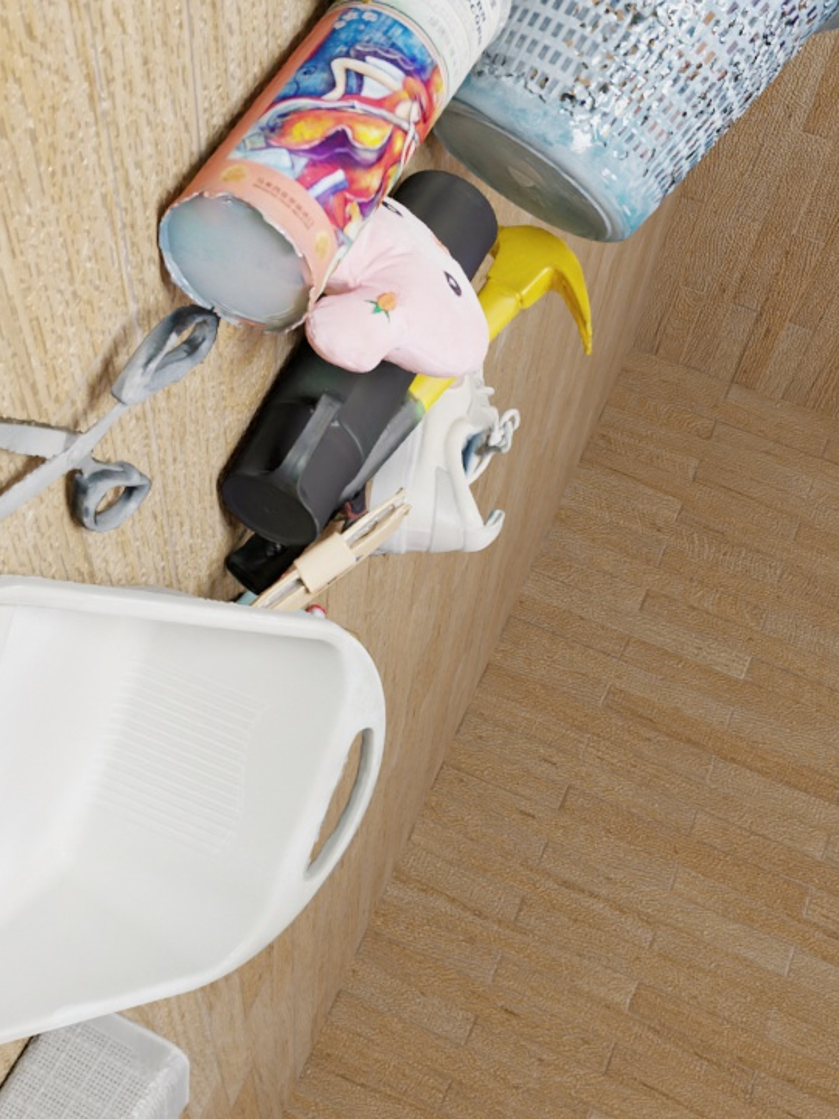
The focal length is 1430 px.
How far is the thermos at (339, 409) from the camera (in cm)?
80.2
